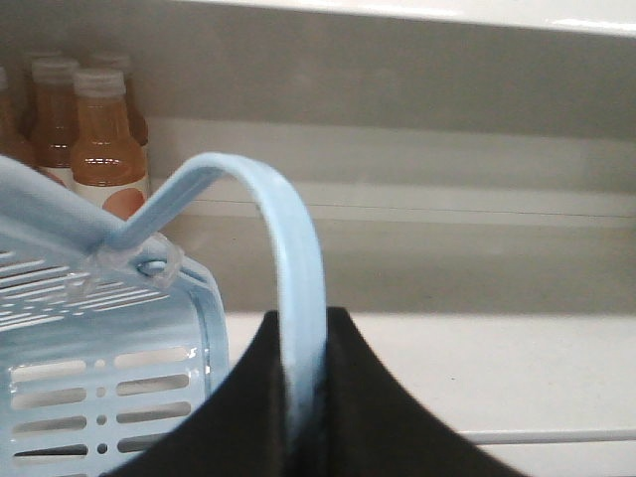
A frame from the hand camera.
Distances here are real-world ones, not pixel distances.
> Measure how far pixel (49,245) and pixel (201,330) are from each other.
0.174 m
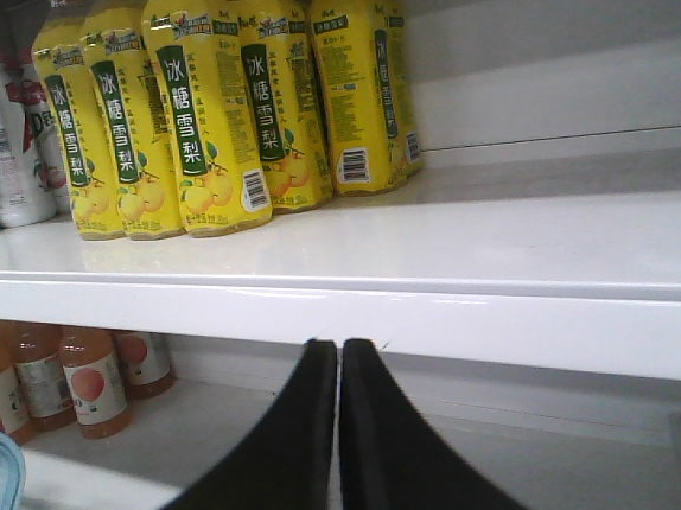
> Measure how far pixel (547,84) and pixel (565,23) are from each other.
0.057 m
